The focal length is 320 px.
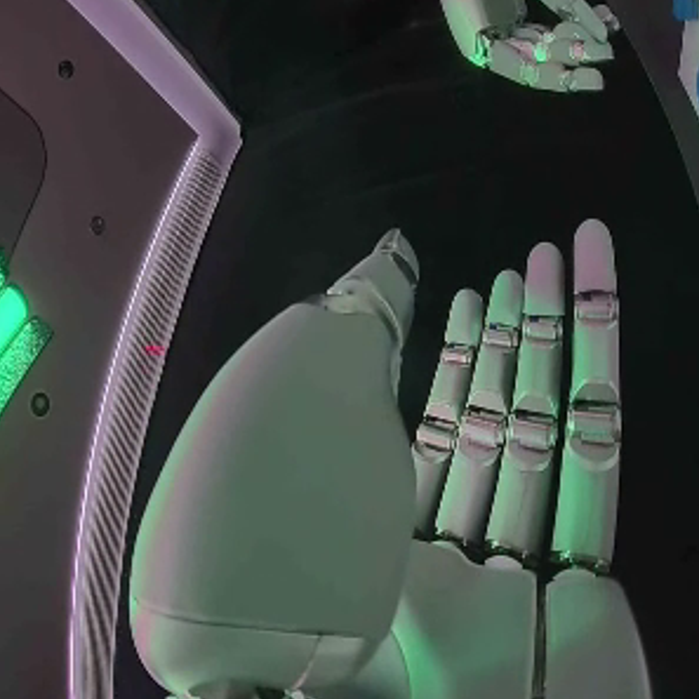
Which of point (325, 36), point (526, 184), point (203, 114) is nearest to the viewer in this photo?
point (526, 184)

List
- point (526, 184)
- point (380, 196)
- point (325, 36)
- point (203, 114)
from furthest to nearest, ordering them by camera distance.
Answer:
point (203, 114) > point (325, 36) > point (380, 196) > point (526, 184)

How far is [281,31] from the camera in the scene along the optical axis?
3.953 feet

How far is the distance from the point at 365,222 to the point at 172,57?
1466 millimetres

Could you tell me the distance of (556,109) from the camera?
696mm

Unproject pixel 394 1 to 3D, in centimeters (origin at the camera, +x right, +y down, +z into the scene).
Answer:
(16.6, -113.7, 99.9)

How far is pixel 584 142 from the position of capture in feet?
2.08

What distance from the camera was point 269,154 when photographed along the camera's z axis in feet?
4.43

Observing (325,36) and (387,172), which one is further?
(325,36)

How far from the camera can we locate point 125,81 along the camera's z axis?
1131mm

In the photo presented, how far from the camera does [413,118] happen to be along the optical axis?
953mm

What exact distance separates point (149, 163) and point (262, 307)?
914 mm

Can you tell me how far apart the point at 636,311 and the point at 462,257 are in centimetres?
40.6

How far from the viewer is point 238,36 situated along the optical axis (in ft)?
4.13

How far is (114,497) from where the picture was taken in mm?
1073

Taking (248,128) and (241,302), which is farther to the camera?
(248,128)

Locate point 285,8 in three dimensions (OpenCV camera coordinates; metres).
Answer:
(-0.303, -1.229, 1.116)

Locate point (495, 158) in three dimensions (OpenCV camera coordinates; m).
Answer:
(0.393, -0.419, 0.756)

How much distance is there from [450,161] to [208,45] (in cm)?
144.9

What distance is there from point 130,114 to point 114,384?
1.01 m

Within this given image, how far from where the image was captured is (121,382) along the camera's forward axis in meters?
1.15

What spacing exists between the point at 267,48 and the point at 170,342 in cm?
121.7

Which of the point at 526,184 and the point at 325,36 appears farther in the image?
the point at 325,36
